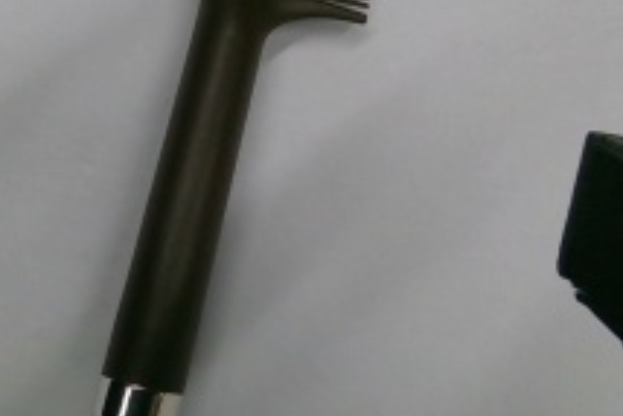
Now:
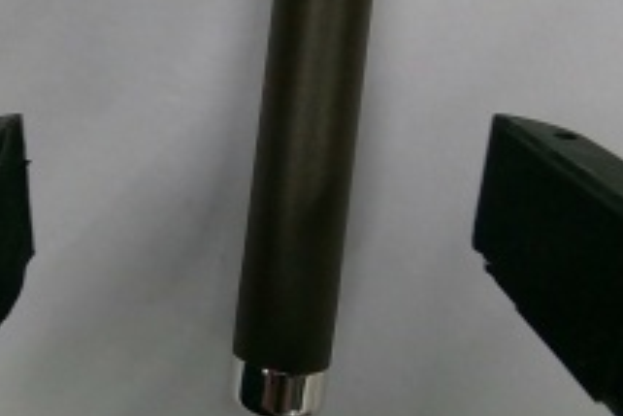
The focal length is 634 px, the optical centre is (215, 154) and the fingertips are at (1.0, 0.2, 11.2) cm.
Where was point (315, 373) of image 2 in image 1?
[173, 395]
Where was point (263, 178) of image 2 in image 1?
[149, 225]
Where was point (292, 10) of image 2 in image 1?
[188, 104]
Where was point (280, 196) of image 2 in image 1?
[161, 238]
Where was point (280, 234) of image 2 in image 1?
[157, 270]
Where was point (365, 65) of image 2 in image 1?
[238, 152]
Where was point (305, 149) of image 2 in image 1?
[186, 203]
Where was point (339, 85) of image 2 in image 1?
[217, 162]
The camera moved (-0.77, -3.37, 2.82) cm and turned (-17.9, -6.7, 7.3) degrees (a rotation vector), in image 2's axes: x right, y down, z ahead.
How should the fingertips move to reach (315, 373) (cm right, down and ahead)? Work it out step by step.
Match in image 1: (173, 395)
Lens distortion: small
With the camera's turn undone = (173, 395) rotated by (17.9, 6.7, -7.3) degrees = (265, 185)
Shift in y = 185 - 373 = -188 px
Pixels from centre = 185 - 154 = 31 px
Depth = (focal length × move down - pixels from centre × move ahead) / shift = (634 × (-3.37) - 31 × 2.82) / (-188) = (-2136.58 - 87.42) / (-188) = -2224 / (-188) = 11.8 cm
Right of the camera = (x - centre x) × depth / focal length = (315 - 215) × 11.8 / 634 = 1.9 cm
Down from the camera = (y - centre y) × depth / focal length = (373 - 154) × 11.8 / 634 = 4.1 cm
Offset = (right, down, depth) - fingertips = (1.9, 4.1, 11.8) - (1.0, 0.2, 11.2) = (0.9, 3.9, 0.6) cm
Between the fingers? no
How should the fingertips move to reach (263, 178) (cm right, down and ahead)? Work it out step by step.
Match in image 1: (149, 225)
Lens distortion: small
With the camera's turn undone = (149, 225) rotated by (17.9, 6.7, -7.3) degrees = (220, 29)
Shift in y = 29 - 178 = -149 px
Pixels from centre = 29 - 154 = -125 px
Depth = (focal length × move down - pixels from centre × move ahead) / shift = (634 × (-3.37) - (-125) × 2.82) / (-149) = (-2136.58 - (-352.5)) / (-149) = -1784.08 / (-149) = 12.0 cm
Right of the camera = (x - centre x) × depth / focal length = (263 - 215) × 12.0 / 634 = 0.9 cm
Down from the camera = (y - centre y) × depth / focal length = (178 - 154) × 12.0 / 634 = 0.5 cm
Offset = (right, down, depth) - fingertips = (0.9, 0.5, 12.0) - (1.0, 0.2, 11.2) = (-0.1, 0.3, 0.8) cm
Between the fingers? maybe
